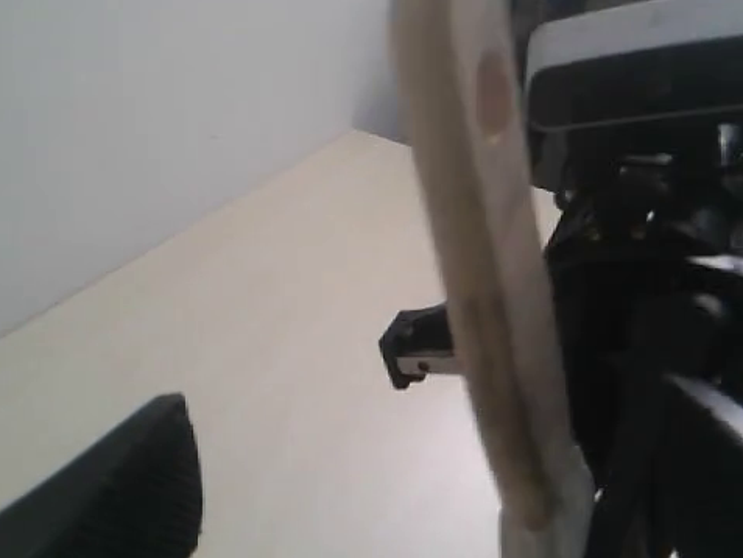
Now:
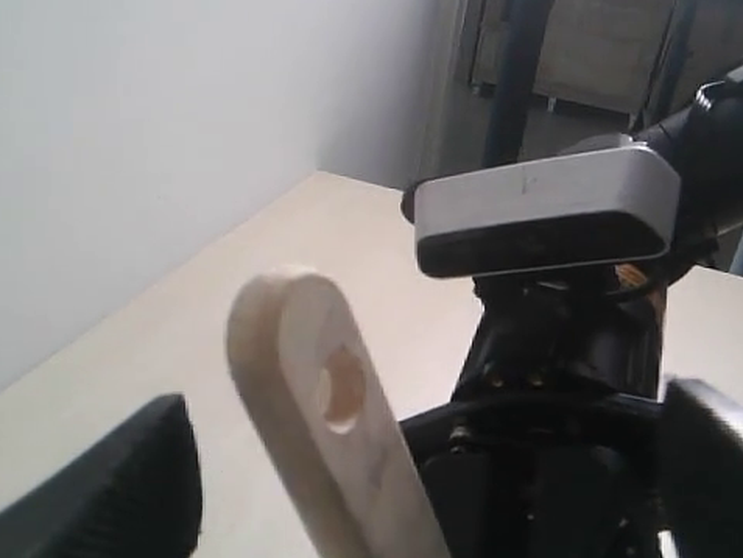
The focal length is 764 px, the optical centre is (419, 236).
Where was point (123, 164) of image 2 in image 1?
[172, 98]
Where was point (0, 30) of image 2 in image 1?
out of view
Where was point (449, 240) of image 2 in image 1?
moved
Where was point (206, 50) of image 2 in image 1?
out of view
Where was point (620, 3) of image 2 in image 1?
out of view
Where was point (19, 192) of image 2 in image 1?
[72, 114]
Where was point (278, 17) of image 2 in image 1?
out of view
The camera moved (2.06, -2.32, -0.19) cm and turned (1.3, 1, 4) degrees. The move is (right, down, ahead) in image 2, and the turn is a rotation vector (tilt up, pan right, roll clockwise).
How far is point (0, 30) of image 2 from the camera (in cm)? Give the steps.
Same point in image 1: out of view, so can't triangulate
Depth by eye ~ 45.4 cm
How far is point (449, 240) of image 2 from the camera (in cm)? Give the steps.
Same point in image 1: it moved, so can't triangulate
Depth by eye ~ 21.4 cm
